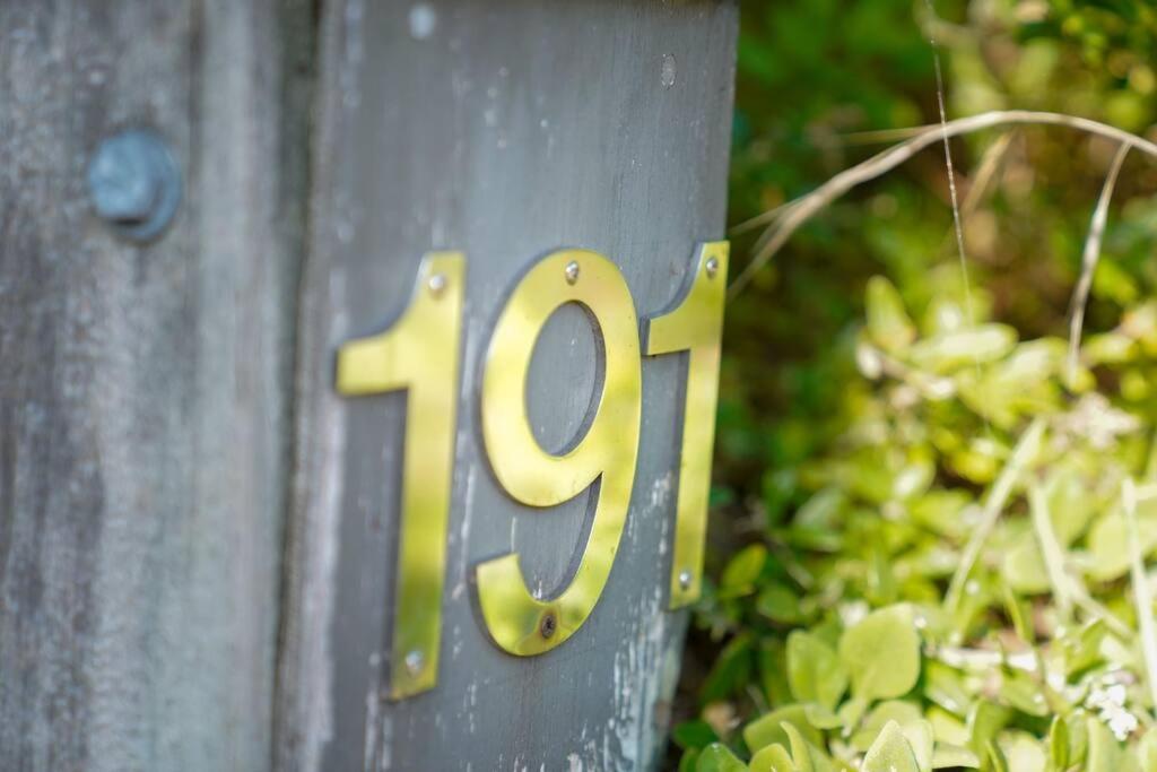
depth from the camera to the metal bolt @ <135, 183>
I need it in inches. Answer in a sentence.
The camera is separated from the metal bolt @ <135, 183> by 16.2 in.
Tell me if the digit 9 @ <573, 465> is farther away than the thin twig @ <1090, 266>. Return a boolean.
false
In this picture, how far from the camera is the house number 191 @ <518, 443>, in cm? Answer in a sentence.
The z-distance from the camera to the house number 191 @ <518, 443> is 45.1 cm.
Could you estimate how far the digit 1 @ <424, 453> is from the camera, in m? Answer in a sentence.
The distance from the camera to the digit 1 @ <424, 453> is 0.425 m.
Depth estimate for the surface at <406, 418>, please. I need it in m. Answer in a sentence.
The surface at <406, 418> has a depth from the camera of 0.421 m.
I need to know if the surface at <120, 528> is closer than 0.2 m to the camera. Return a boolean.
false
